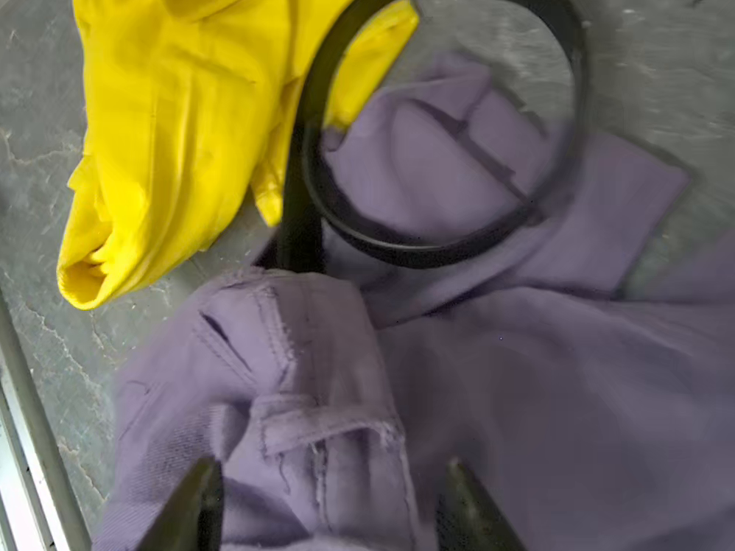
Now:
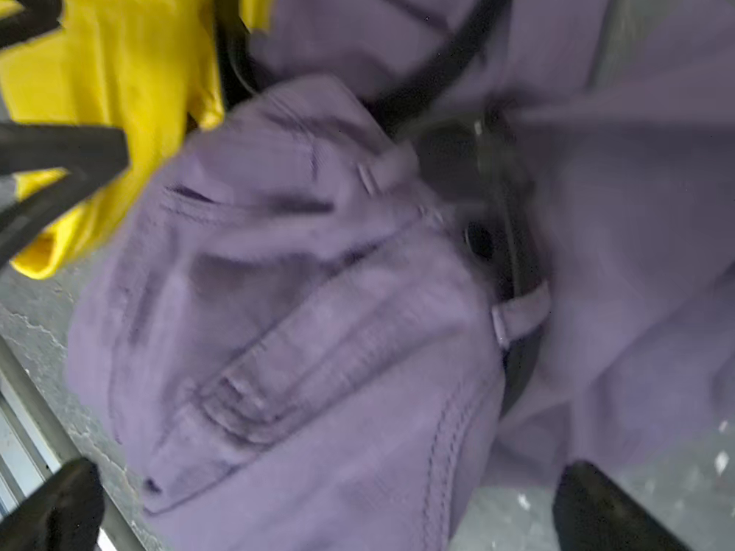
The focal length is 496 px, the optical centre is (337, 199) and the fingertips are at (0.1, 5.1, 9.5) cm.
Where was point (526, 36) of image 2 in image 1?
[581, 217]
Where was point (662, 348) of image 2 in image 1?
out of view
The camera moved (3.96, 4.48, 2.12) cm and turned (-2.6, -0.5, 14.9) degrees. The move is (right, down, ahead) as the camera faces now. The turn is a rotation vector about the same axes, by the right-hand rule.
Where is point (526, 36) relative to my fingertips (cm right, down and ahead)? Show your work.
Match in image 1: (581, 217)
Lens distortion: small, but non-square pixels can throw off triangulation
Depth by eye: about 27.3 cm
Right of the camera: about 10.5 cm
Down from the camera: about -8.4 cm
Offset = (right, down, depth) - fingertips = (10.5, -8.4, 27.3) - (0.1, 5.1, 9.5) = (10.4, -13.5, 17.8) cm
Would the fingertips close on that exact spot? no
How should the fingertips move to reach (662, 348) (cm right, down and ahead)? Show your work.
Match in image 1: out of view, so can't triangulate
Depth by eye: about 21.7 cm
Right of the camera: about 14.3 cm
Down from the camera: about 6.1 cm
Offset = (right, down, depth) - fingertips = (14.3, 6.1, 21.7) - (0.1, 5.1, 9.5) = (14.2, 1.0, 12.2) cm
Would the fingertips close on that exact spot? no
